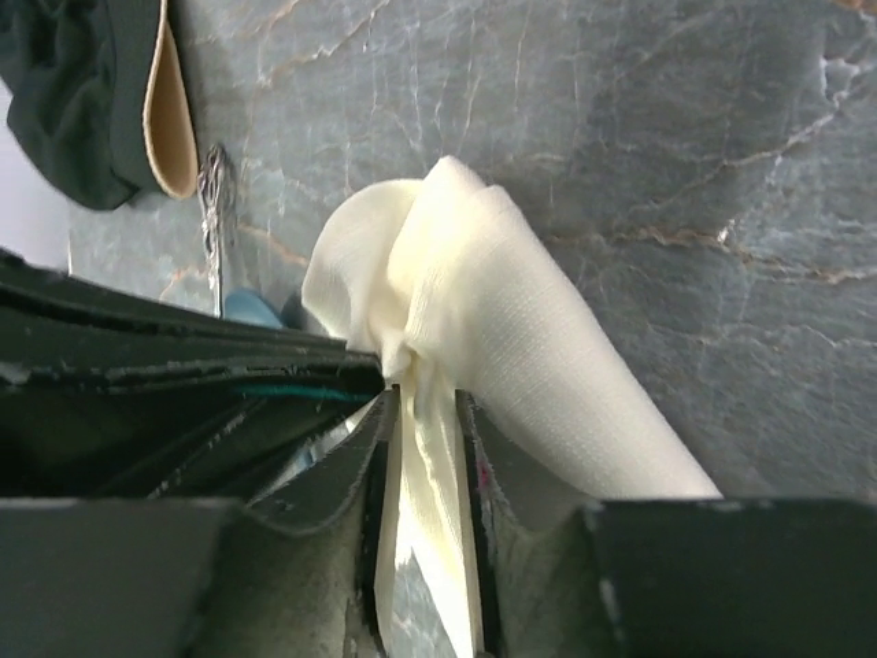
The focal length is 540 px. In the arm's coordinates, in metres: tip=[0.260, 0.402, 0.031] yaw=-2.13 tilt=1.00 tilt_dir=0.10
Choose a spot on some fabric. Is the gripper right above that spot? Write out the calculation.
Fabric: at (430, 273)
Going straight down, the gripper lands at: (429, 405)
Offset right in the image ≈ 0.009 m
Offset up in the image ≈ 0.036 m
Image right, in the arm's axes = (cos(yaw), sin(yaw)) = (cos(-2.13), sin(-2.13)) = (-0.531, -0.848)
Image up, in the arm's axes = (-sin(yaw), cos(yaw)) = (0.848, -0.531)
Move = offset right · image right + offset up · image up = 0.009 · (-0.531, -0.848) + 0.036 · (0.848, -0.531) = (0.026, -0.027) m
New position = tip + move = (0.260, 0.402) + (0.026, -0.027) = (0.286, 0.375) m
Length of the move = √(0.026² + (-0.027)²) = 0.037 m
Lined up (within 0.02 m)? 0.037 ≥ 0.02, so no
